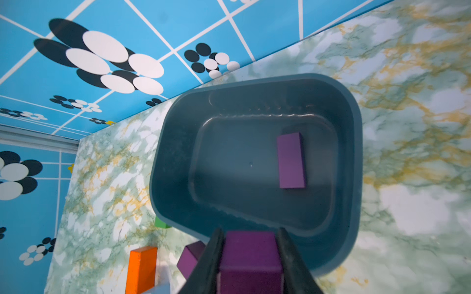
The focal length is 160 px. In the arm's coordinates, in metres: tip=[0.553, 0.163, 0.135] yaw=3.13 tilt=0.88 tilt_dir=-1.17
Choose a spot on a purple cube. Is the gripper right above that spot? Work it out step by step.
Purple cube: at (251, 268)
Spot straight below the gripper: (245, 237)
Gap right in the picture ≈ 0.013 m
Gap up in the picture ≈ -0.007 m
Picture right, in the arm's axes = (cos(yaw), sin(yaw)) = (cos(3.13), sin(3.13)) = (-1.000, 0.012)
Picture up, in the arm's axes = (-sin(yaw), cos(yaw)) = (-0.012, -1.000)
Move = gap right × picture right + gap up × picture up = 0.013 × (-1.000, 0.012) + (-0.007) × (-0.012, -1.000) = (-0.013, 0.007) m
Target = tip + move = (0.553, 0.163) + (-0.013, 0.007) = (0.540, 0.170) m
Distance to move = √((-0.013)² + 0.007²) = 0.015 m
Lined up (within 0.02 m)? 0.015 < 0.02, so yes
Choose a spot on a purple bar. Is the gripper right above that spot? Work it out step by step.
Purple bar: at (290, 162)
Spot straight below the gripper: (245, 237)
Gap right in the picture ≈ 0.010 m
Gap up in the picture ≈ 0.059 m
Picture right, in the arm's axes = (cos(yaw), sin(yaw)) = (cos(3.13), sin(3.13)) = (-1.000, 0.012)
Picture up, in the arm's axes = (-sin(yaw), cos(yaw)) = (-0.012, -1.000)
Move = gap right × picture right + gap up × picture up = 0.010 × (-1.000, 0.012) + 0.059 × (-0.012, -1.000) = (-0.011, -0.059) m
Target = tip + move = (0.553, 0.163) + (-0.011, -0.059) = (0.542, 0.104) m
Distance to move = √((-0.011)² + (-0.059)²) = 0.060 m
Lined up (within 0.02 m)? 0.060 ≥ 0.02, so no
